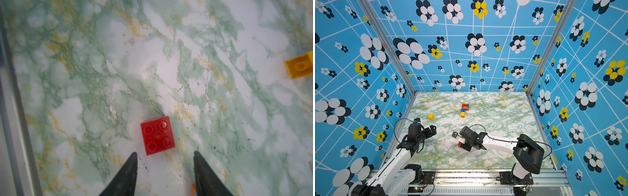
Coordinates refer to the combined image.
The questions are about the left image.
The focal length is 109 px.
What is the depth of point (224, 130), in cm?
16.4
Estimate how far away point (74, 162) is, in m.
0.136
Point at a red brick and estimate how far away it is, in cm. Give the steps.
Pixel: (157, 134)
Opposite edges: (143, 139), (172, 132)
Span in the image = √((172 − 143)² + (139 − 132)²) = 30 px
True span ≈ 3.2 cm
Distance = focal length × true span ÷ span in the image = 109 × 3.2 ÷ 30 = 11.6 cm
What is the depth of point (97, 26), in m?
0.161
